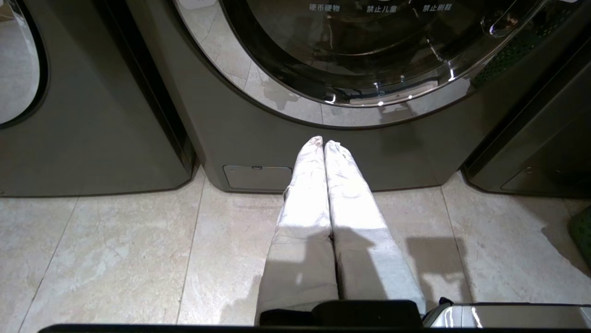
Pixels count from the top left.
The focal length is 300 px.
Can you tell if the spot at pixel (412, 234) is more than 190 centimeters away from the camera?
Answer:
No
